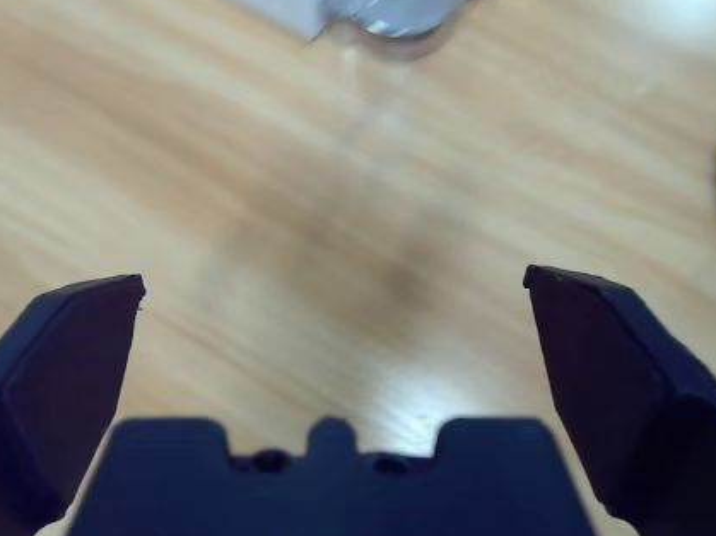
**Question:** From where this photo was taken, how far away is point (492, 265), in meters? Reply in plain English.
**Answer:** 0.282 m, roughly.

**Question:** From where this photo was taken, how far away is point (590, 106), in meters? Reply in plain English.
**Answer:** 0.294 m, roughly.

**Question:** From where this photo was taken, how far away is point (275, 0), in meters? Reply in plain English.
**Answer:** 0.280 m, roughly.

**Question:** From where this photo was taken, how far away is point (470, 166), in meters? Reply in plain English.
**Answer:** 0.290 m, roughly.

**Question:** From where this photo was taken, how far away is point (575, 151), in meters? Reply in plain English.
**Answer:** 0.290 m, roughly.

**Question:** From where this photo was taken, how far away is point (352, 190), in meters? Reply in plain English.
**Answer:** 0.290 m, roughly.

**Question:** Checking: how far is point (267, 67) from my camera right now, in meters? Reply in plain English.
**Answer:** 0.301 m, roughly.

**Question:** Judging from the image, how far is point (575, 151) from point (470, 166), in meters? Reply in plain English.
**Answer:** About 0.057 m apart.

